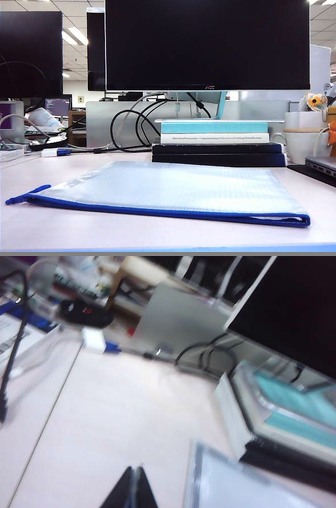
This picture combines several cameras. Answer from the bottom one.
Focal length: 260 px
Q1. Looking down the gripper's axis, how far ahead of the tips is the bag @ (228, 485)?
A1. Roughly 0.199 m.

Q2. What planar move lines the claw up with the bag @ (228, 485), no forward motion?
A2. Right: 0.113 m and down: 0.264 m.

